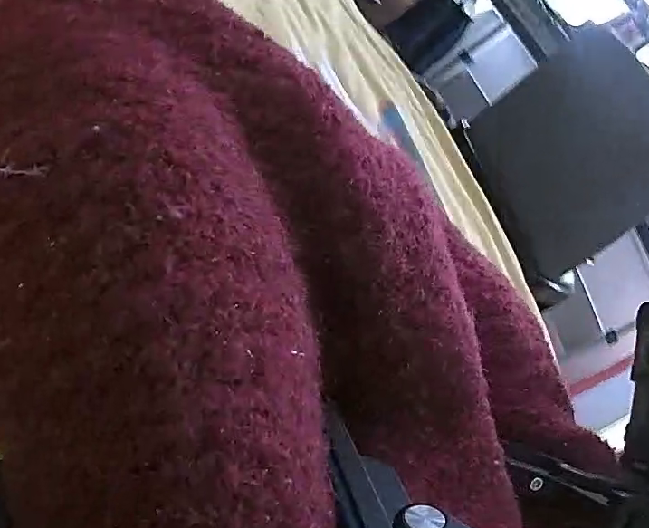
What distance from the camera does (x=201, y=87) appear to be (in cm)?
13.5

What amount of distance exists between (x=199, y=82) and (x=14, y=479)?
0.340ft

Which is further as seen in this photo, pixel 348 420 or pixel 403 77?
pixel 403 77

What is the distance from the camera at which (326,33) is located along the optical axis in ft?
2.041

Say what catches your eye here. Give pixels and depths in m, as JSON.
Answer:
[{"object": "black office chair", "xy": [576, 145], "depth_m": 1.096}, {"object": "fuzzy maroon garment", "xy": [159, 245], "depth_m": 0.098}]

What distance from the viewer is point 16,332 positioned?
0.088 m

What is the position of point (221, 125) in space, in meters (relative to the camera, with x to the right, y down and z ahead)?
(-0.024, -0.034, 0.131)

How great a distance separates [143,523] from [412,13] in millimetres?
1842

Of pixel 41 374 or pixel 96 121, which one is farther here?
pixel 96 121

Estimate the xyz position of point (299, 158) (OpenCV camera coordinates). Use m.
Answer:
(-0.006, -0.028, 0.146)

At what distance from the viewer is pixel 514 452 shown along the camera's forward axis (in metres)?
0.189

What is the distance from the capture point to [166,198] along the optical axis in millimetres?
103

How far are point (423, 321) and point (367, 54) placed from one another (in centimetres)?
62.7

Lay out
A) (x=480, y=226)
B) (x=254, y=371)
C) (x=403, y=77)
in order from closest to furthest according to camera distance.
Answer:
(x=254, y=371) < (x=480, y=226) < (x=403, y=77)

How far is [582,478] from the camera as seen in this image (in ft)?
0.582

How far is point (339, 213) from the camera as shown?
0.487 ft

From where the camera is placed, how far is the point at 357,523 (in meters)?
0.090

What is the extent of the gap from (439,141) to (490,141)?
21.70 inches
